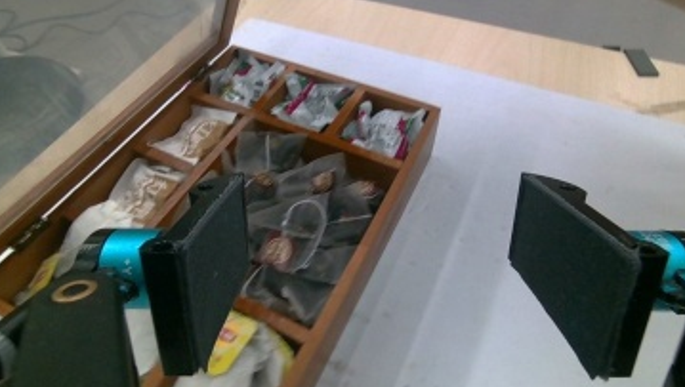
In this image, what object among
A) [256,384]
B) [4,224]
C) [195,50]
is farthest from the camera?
[195,50]

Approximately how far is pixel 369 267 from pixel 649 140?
10.94 inches

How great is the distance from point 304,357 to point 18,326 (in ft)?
0.523

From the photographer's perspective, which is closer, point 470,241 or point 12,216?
point 12,216

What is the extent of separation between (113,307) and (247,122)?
25.5 centimetres

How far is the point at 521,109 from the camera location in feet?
1.247

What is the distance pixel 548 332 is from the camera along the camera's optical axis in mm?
261

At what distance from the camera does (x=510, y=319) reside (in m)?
0.266

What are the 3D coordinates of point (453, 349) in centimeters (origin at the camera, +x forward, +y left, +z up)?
(25.6, -6.9, -9.7)

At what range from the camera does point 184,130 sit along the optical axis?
1.051ft

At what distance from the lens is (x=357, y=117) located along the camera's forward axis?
1.048 ft

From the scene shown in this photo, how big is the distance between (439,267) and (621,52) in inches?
14.03

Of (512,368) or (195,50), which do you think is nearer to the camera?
(512,368)

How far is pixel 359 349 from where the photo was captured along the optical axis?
25.8cm

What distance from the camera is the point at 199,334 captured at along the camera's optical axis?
0.080m

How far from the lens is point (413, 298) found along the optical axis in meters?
0.277

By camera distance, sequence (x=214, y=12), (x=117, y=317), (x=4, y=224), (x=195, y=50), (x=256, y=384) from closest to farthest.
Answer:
1. (x=117, y=317)
2. (x=256, y=384)
3. (x=4, y=224)
4. (x=214, y=12)
5. (x=195, y=50)

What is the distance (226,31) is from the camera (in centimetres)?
33.4

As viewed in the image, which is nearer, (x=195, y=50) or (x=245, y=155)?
(x=245, y=155)

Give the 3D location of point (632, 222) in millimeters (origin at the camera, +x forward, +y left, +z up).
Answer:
(306, -216, -21)

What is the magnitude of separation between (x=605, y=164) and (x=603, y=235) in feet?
1.028

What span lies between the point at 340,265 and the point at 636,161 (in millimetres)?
271

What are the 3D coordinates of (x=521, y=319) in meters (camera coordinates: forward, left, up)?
(0.266, -0.116, -0.081)
